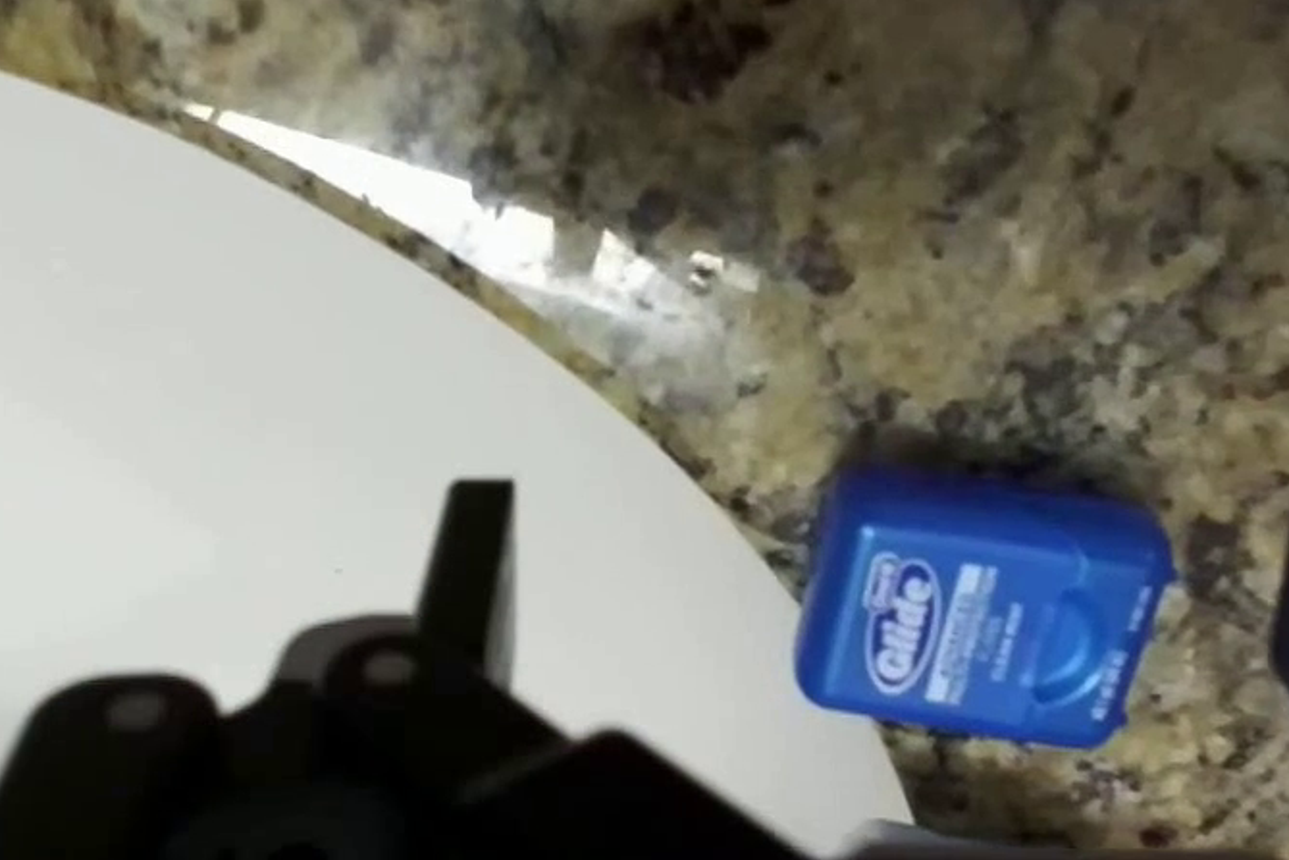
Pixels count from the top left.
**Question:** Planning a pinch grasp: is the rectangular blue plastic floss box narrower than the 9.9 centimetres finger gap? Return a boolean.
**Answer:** true

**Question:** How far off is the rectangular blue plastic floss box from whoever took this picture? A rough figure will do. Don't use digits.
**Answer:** twenty-one centimetres

